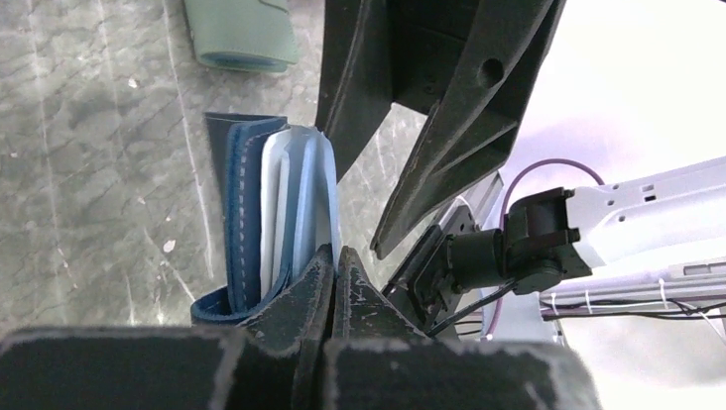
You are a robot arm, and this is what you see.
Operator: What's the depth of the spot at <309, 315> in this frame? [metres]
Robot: About 0.085 m.
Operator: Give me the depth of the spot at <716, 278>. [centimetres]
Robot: About 63.6 cm.
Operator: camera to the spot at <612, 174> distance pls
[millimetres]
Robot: About 650 mm.
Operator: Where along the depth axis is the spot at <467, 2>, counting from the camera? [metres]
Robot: About 0.156 m.
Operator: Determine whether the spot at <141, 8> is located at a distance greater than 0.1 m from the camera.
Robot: Yes.
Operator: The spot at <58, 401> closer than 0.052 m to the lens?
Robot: Yes.
